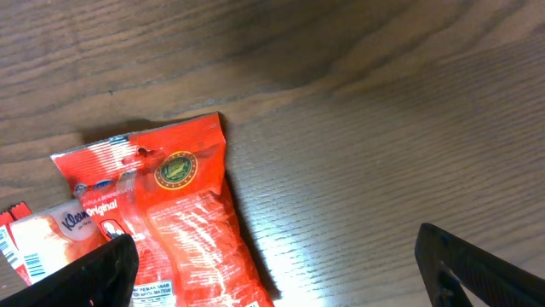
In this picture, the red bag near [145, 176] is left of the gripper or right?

left

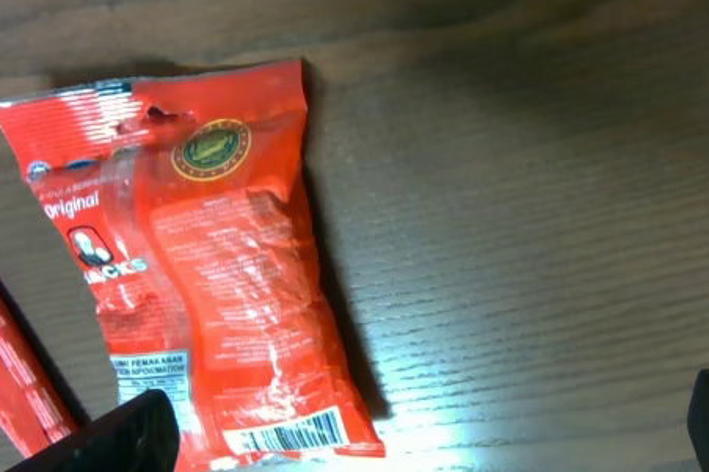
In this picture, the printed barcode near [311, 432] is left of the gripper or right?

left

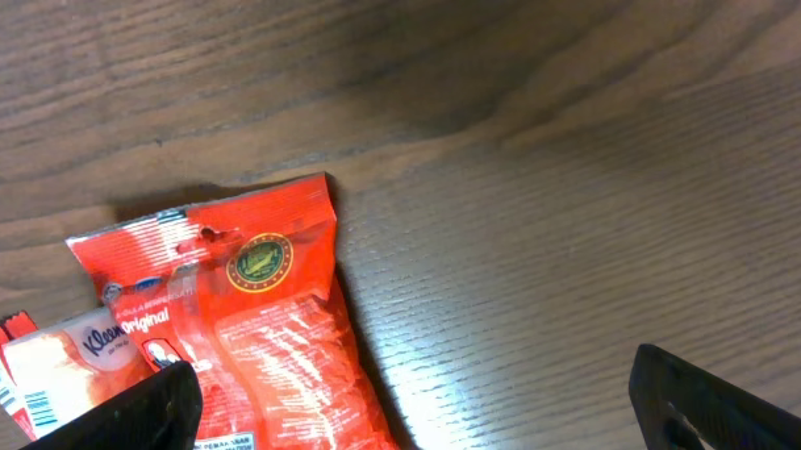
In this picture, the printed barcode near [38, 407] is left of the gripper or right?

left

